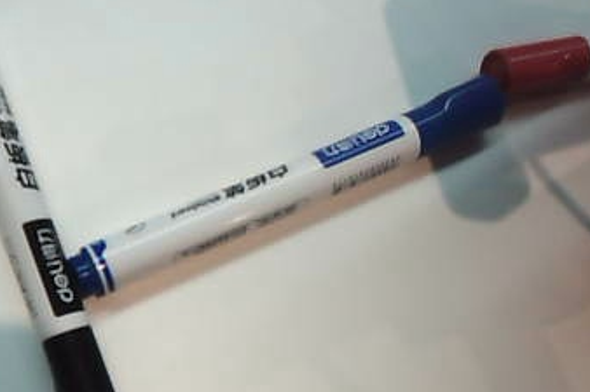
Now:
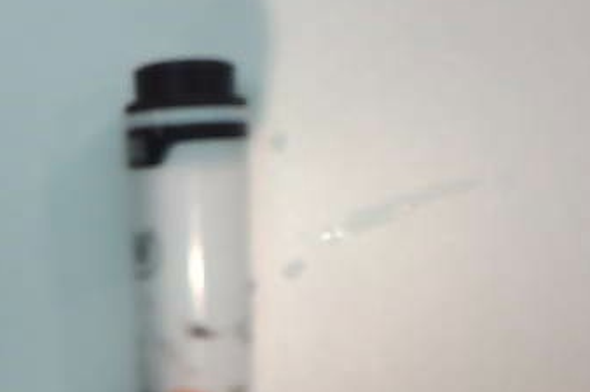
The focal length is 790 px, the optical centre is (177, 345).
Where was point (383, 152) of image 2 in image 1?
out of view
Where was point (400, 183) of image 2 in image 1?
out of view
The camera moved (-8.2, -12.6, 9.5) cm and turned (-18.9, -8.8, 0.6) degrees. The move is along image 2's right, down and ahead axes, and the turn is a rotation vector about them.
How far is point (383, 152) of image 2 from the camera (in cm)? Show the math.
Match in image 1: out of view, so can't triangulate
Estimated depth ≈ 11.1 cm
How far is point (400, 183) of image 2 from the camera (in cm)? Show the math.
Match in image 1: out of view, so can't triangulate
Estimated depth ≈ 11.2 cm
